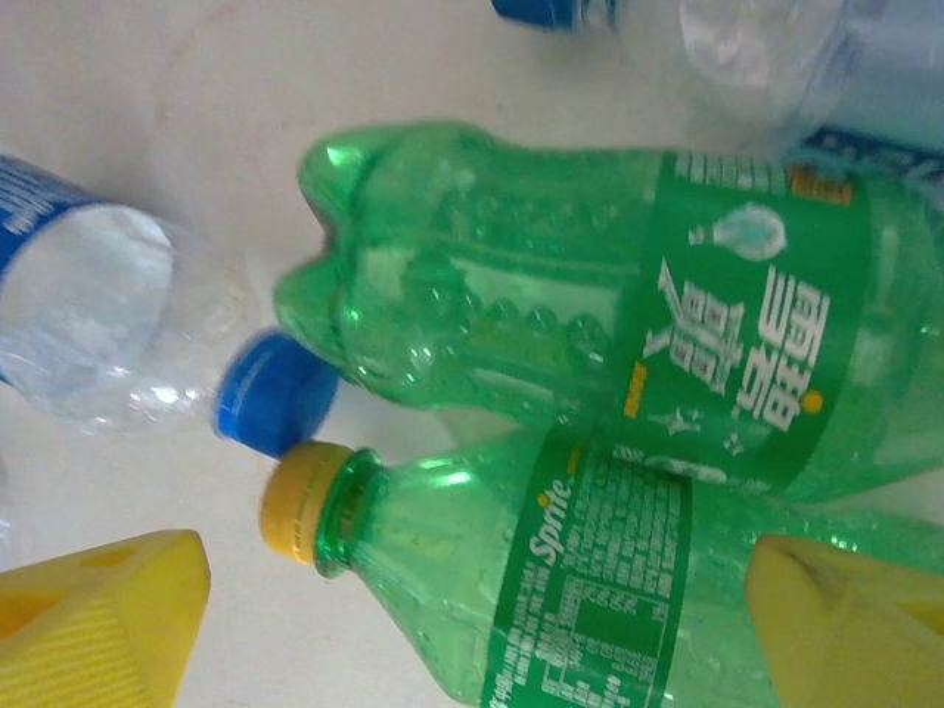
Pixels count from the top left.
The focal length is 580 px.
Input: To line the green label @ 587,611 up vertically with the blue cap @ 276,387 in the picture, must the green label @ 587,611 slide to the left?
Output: yes
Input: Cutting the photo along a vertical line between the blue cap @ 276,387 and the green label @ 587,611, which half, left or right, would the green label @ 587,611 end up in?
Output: right
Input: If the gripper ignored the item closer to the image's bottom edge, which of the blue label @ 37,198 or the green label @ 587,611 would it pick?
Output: the blue label
